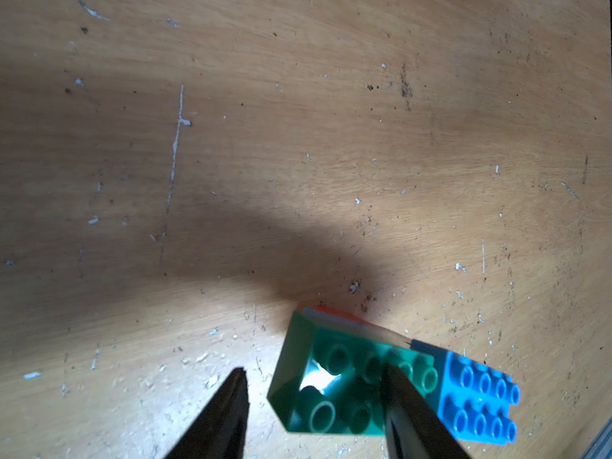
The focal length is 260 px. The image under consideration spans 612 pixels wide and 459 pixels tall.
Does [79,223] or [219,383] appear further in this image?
[219,383]

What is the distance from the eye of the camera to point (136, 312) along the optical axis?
0.126 m

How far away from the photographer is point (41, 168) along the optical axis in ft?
0.360

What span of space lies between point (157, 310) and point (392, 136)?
0.620 feet

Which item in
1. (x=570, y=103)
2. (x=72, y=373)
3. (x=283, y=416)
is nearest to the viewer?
(x=283, y=416)

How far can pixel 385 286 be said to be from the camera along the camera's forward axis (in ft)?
0.654

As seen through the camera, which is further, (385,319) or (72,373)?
(385,319)

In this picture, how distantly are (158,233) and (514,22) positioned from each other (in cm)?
40.5

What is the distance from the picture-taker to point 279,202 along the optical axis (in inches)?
6.26

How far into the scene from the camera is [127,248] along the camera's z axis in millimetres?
124

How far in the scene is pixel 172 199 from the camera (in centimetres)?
13.2

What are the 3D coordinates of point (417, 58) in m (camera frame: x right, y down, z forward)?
(0.092, -0.131, 0.215)

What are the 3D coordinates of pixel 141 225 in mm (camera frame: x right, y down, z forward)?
(-79, -2, 126)

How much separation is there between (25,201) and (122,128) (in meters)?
0.047

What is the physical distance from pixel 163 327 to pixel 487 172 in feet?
0.996

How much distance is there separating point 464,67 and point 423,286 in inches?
7.72

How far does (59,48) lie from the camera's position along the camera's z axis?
0.368 feet

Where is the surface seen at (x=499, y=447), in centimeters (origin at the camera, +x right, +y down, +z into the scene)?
(20.7, 21.9, 27.8)

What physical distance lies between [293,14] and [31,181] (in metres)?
0.159

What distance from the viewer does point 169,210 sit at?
0.432 ft

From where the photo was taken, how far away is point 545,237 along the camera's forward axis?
325 mm

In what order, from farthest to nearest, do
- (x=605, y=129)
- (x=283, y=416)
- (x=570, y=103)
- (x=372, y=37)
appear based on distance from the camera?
(x=605, y=129), (x=570, y=103), (x=372, y=37), (x=283, y=416)

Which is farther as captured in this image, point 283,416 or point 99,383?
point 99,383
